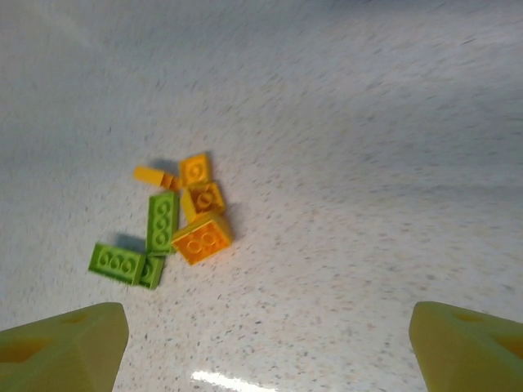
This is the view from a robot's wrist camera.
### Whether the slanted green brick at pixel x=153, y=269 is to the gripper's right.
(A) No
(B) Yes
(A) No

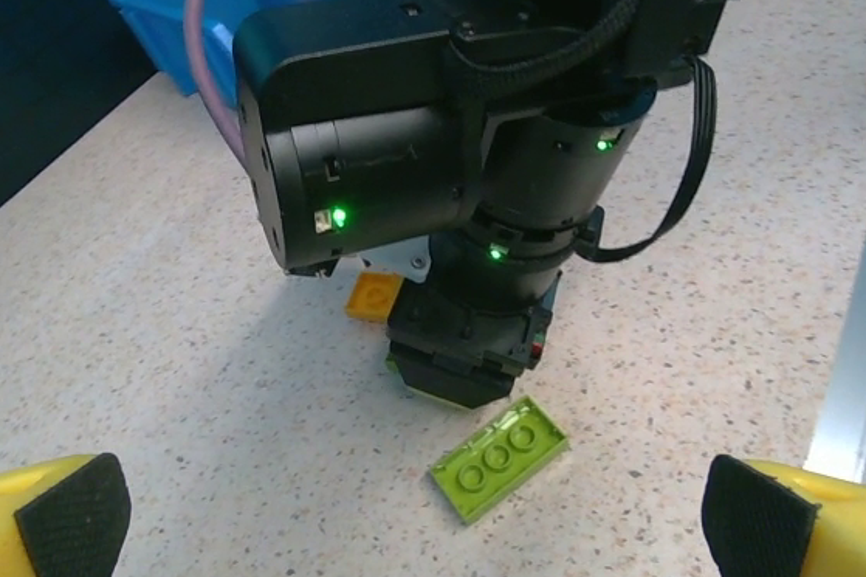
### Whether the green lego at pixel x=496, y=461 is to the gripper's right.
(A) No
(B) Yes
(B) Yes

